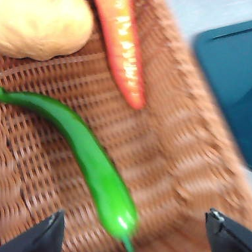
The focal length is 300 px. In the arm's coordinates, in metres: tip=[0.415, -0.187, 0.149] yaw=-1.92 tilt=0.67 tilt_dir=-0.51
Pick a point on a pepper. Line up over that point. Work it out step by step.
Pepper: pixel (93, 159)
Where the gripper would land: (120, 233)
Error right in the picture ≈ -0.021 m
Error up in the picture ≈ 0.055 m
Picture right, in the arm's axes = (cos(yaw), sin(yaw)) = (cos(-1.92), sin(-1.92)) = (-0.342, -0.940)
Picture up, in the arm's axes = (-sin(yaw), cos(yaw)) = (0.940, -0.342)
Move = error right * picture right + error up * picture up = -0.021 * (-0.342, -0.940) + 0.055 * (0.940, -0.342) = (0.059, 0.001) m
Target = tip + move = (0.415, -0.187) + (0.059, 0.001) = (0.474, -0.186) m
Distance to move = sqrt(0.059^2 + 0.001^2) = 0.059 m
Lined up already (within 0.02 m)? 0.059 >= 0.02, so no
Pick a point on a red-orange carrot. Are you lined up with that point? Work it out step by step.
Red-orange carrot: pixel (122, 49)
Where the gripper would land: (120, 233)
Error right in the picture ≈ -0.001 m
Error up in the picture ≈ 0.154 m
Picture right, in the arm's axes = (cos(yaw), sin(yaw)) = (cos(-1.92), sin(-1.92)) = (-0.342, -0.940)
Picture up, in the arm's axes = (-sin(yaw), cos(yaw)) = (0.940, -0.342)
Move = error right * picture right + error up * picture up = -0.001 * (-0.342, -0.940) + 0.154 * (0.940, -0.342) = (0.145, -0.052) m
Target = tip + move = (0.415, -0.187) + (0.145, -0.052) = (0.560, -0.239) m
Distance to move = sqrt(0.145^2 + (-0.052)^2) = 0.154 m
Lined up (within 0.02 m)? 0.154 >= 0.02, so no
